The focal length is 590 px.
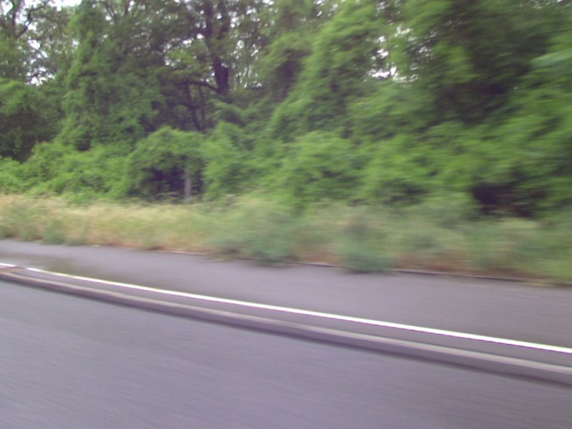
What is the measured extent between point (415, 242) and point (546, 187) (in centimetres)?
358

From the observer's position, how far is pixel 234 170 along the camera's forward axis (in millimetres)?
16578

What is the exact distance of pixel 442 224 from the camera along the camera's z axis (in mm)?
9648

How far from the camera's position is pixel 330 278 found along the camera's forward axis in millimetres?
8283

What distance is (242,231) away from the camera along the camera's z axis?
9.72 metres

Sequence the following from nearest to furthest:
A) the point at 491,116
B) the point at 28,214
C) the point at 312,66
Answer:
the point at 491,116, the point at 28,214, the point at 312,66

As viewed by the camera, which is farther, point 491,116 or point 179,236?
point 491,116

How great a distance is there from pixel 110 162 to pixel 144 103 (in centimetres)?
356

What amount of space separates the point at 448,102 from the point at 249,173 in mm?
5926

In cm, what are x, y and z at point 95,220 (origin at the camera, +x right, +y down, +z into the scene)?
(-432, 13, 1309)

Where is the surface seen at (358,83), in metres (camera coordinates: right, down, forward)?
(2.05, -3.66, 17.13)

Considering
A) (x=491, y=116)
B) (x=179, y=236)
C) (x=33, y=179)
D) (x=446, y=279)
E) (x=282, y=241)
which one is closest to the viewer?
(x=446, y=279)

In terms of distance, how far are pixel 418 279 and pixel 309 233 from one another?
241cm

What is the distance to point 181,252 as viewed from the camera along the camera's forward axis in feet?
36.0

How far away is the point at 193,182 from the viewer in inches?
752

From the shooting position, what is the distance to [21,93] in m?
27.8

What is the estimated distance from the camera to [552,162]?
9.73 metres

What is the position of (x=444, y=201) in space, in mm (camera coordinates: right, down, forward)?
(2708, -228, 10517)

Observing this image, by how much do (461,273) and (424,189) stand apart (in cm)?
394

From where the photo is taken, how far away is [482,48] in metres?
12.5

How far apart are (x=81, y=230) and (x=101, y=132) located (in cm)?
1267

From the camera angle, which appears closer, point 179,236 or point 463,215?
point 463,215

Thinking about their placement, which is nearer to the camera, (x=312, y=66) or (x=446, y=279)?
(x=446, y=279)
